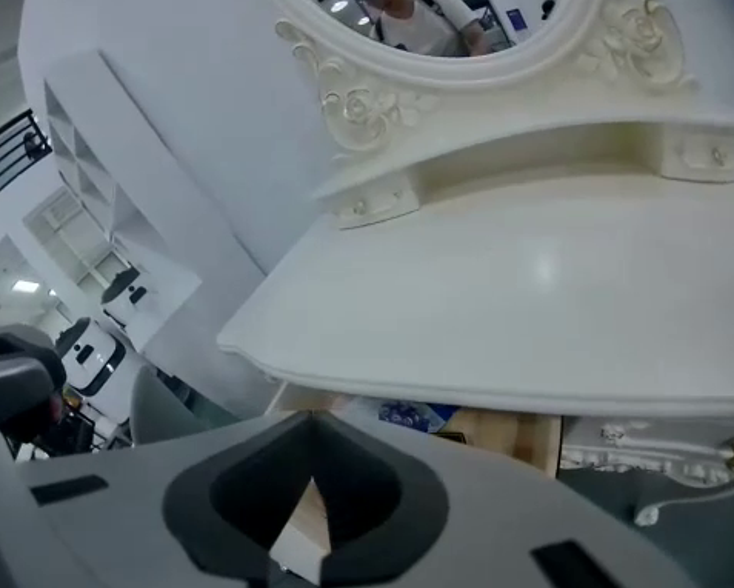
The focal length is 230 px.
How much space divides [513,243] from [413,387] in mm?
185

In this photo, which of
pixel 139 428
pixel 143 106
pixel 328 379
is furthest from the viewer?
pixel 143 106

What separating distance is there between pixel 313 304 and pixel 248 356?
119 mm

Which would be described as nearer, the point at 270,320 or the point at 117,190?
the point at 270,320

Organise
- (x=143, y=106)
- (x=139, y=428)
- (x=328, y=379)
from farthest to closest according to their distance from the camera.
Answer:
(x=143, y=106) → (x=139, y=428) → (x=328, y=379)

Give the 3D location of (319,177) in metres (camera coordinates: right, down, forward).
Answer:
(-0.117, -0.308, 0.566)

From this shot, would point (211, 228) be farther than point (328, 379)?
Yes

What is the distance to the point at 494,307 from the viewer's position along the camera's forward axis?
0.637 feet

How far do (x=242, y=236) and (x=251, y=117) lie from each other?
51.7cm

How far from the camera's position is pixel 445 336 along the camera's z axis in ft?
0.638

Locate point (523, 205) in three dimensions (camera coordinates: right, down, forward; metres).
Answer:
(0.208, -0.112, 0.278)

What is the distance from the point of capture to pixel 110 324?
4.476ft

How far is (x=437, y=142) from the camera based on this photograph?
314 mm

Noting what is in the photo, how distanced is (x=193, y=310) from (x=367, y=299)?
806mm

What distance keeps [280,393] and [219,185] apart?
79.9 cm

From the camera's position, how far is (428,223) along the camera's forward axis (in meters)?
0.342

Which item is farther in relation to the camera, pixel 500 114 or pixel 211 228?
pixel 211 228

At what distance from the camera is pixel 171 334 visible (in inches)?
25.71

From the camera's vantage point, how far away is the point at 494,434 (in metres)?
0.231

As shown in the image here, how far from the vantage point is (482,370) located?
16.1 cm

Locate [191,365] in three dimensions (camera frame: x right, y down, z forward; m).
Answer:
(-0.668, 0.285, 0.715)

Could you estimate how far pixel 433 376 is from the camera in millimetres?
173

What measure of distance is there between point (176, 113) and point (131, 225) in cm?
86.2
